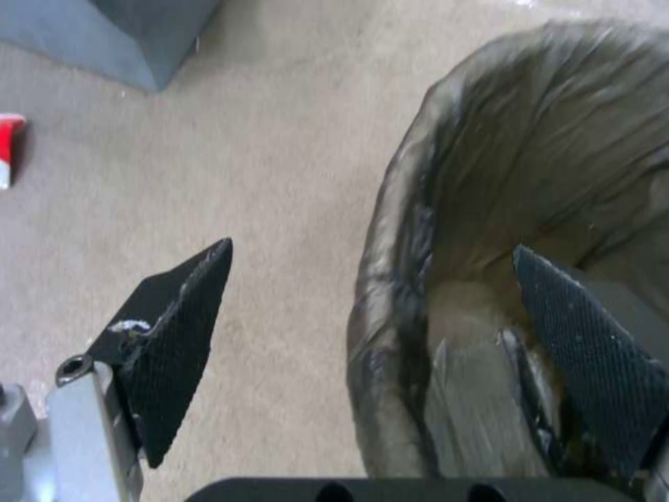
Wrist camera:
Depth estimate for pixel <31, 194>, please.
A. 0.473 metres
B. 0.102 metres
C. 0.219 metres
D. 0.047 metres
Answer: A. 0.473 metres
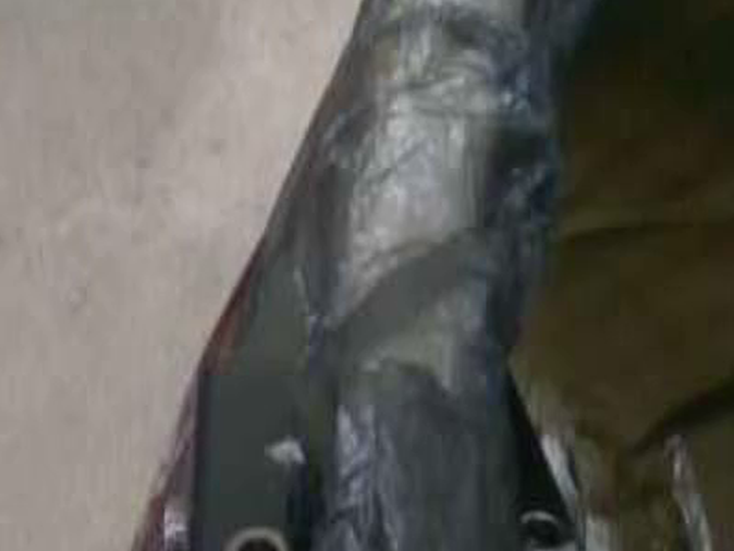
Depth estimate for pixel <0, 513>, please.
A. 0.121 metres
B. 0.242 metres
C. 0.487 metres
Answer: C. 0.487 metres
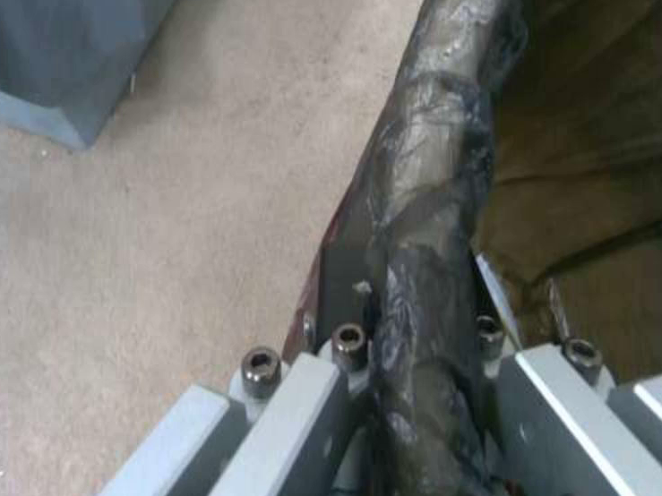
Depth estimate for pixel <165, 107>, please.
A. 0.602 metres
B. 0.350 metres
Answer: A. 0.602 metres
